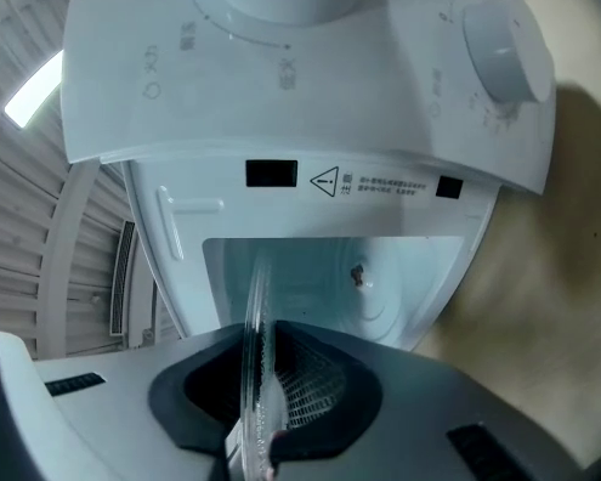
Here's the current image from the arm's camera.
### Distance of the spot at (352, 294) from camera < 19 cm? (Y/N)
N.

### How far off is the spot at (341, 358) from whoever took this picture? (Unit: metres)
0.070 m or so.

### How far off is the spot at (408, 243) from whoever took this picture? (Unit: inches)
Around 7.2 in.

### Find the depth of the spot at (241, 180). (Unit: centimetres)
It's 7.3 cm away.

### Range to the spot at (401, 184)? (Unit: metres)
Maybe 0.087 m.

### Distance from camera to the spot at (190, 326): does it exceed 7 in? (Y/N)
N.

